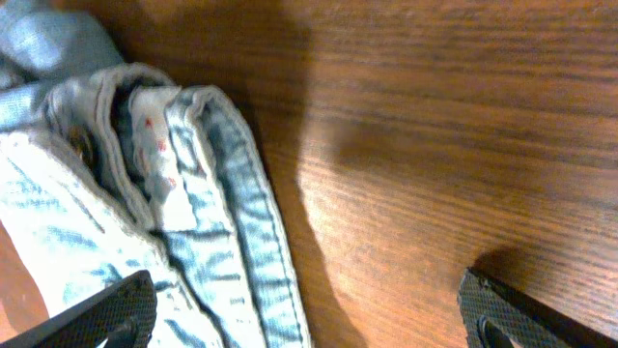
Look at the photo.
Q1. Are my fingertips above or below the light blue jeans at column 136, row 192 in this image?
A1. below

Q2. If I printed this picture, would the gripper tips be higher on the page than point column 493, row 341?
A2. yes

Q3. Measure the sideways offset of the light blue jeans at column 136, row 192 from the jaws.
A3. left 6.0 centimetres

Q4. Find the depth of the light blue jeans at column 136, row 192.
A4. approximately 10.9 centimetres

